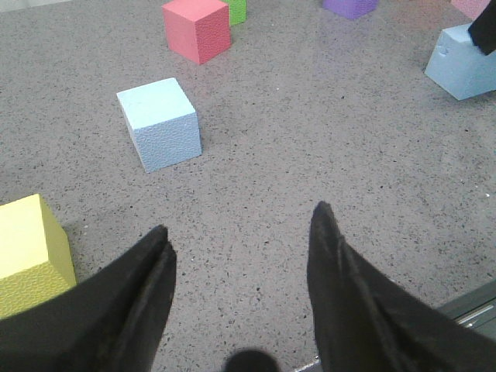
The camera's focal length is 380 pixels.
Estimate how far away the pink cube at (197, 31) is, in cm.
50.1
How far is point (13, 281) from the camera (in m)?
0.246
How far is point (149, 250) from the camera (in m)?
0.097
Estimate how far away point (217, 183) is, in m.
0.368
